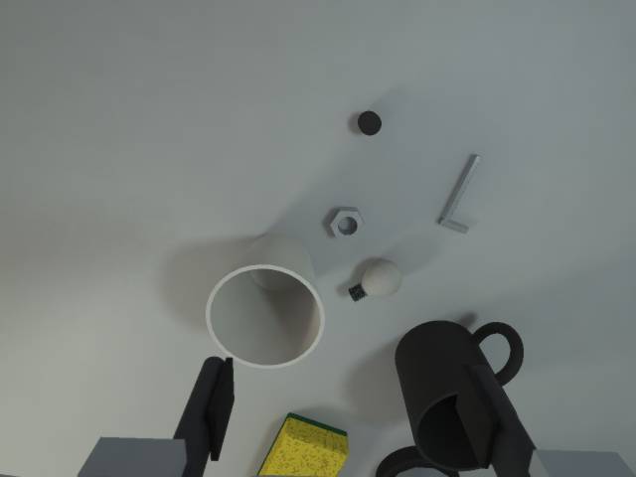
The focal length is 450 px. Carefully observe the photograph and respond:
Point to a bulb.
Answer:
(378, 280)

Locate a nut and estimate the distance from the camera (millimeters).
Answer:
[347, 233], 379 millimeters

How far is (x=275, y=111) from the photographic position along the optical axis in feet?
1.158

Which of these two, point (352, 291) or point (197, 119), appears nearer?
point (197, 119)

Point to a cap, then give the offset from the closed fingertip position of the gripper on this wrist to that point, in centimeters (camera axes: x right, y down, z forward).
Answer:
[369,123], offset (3.1, -12.7, 21.7)

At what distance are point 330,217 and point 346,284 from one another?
6.6cm

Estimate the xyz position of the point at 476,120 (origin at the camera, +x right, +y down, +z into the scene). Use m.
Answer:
(0.126, -0.093, 0.353)

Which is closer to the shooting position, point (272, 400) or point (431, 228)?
point (431, 228)

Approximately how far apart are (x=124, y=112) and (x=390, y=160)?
216 millimetres

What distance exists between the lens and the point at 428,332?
40.3cm

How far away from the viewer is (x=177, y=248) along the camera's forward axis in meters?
0.395

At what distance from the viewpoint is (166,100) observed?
35.1cm

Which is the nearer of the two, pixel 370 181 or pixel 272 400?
pixel 370 181

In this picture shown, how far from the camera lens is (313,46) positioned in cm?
33.6

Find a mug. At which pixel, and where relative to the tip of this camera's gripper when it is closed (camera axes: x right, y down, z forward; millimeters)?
(437,379), offset (85, 70, 224)

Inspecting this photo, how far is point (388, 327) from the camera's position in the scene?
42.1 cm

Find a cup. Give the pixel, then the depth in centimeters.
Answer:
(267, 305), 38.5 centimeters

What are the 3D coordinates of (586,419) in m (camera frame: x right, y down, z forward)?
(0.276, 0.186, 0.457)

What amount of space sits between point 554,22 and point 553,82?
0.140 ft

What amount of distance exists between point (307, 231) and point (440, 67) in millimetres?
168

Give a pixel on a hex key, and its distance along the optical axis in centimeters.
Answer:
[457, 197], 36.9 centimeters

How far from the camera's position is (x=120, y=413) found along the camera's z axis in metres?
0.461

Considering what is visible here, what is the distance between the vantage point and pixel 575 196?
374 millimetres
